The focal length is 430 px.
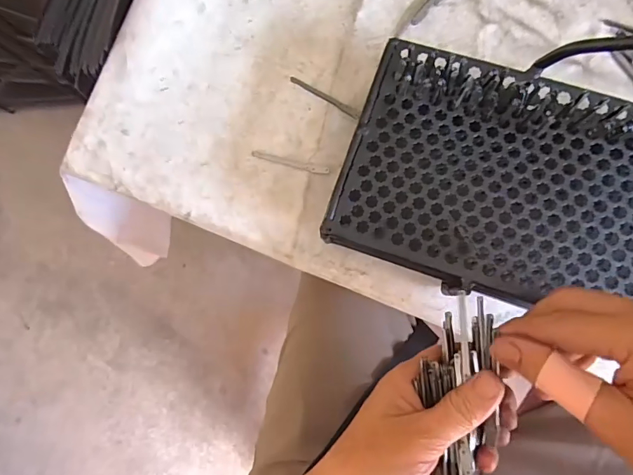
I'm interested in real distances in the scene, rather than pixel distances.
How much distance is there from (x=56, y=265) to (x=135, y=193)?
78.5 centimetres

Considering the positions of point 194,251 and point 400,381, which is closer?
point 400,381

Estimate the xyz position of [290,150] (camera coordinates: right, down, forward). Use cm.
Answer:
(-2.2, -7.2, 35.2)

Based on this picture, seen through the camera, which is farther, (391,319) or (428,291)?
(391,319)

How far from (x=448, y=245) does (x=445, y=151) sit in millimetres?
62

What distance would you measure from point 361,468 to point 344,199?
15.7 centimetres

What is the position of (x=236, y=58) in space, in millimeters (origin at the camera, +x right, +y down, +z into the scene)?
(-70, -157, 375)

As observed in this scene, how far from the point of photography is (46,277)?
3.235 feet

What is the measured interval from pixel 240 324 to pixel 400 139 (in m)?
0.794

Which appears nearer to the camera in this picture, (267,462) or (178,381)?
(267,462)

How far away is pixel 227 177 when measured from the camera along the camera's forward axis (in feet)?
1.160

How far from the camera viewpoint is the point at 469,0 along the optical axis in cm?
35.7

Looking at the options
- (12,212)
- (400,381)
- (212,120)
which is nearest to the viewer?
(400,381)

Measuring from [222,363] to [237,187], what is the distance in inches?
27.78

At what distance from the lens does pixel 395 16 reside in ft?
1.190

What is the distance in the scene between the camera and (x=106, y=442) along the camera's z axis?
91.5 centimetres

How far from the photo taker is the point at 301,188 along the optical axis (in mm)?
347

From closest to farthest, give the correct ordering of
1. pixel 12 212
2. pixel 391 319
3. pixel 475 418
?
pixel 475 418, pixel 391 319, pixel 12 212

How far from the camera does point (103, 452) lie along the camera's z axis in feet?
3.003

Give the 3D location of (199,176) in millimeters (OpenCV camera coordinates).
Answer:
(-97, -51, 356)

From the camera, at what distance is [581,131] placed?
275mm

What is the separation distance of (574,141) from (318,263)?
0.195 metres

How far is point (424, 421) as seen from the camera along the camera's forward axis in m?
0.236
